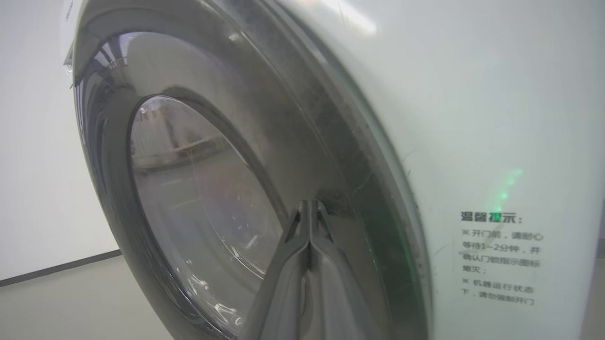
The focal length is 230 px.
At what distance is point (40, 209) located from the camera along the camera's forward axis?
105.5cm

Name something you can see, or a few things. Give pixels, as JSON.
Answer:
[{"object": "text sticker", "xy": [501, 260]}]
